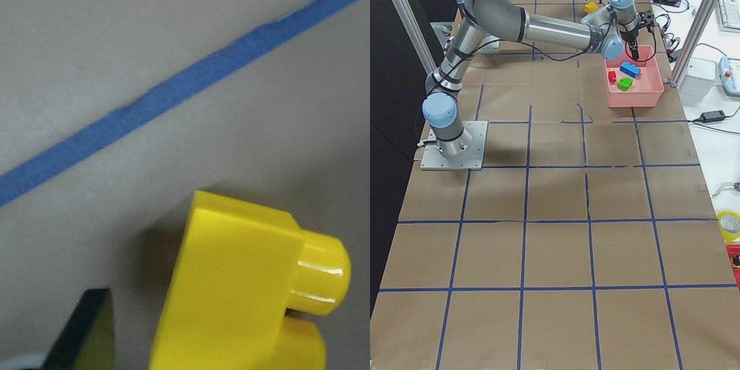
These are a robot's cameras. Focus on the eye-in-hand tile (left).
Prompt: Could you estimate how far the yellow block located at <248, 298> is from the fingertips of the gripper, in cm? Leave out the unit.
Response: 1.0

